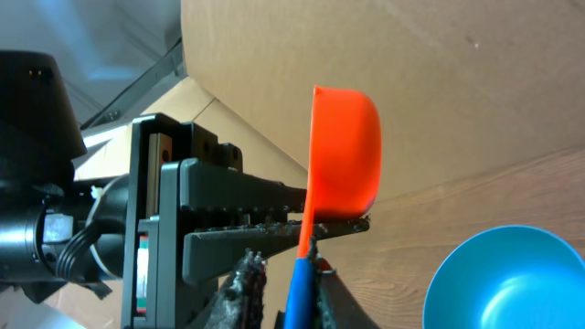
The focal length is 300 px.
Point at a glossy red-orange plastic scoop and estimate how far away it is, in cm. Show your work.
Pixel: (345, 133)
Edge pixels: (308, 171), (379, 178)
Apparent span = sqrt((379 - 308)**2 + (178 - 171)**2) = 71 px
Real span ~ 2.9 cm
Distance = focal length * real span / apparent span = 300 * 2.9 / 71 = 12.3 cm
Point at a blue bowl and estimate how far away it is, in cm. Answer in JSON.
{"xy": [508, 281], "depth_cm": 33.5}
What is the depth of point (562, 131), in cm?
42.7
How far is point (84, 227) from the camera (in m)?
0.136
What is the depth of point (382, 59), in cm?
49.7
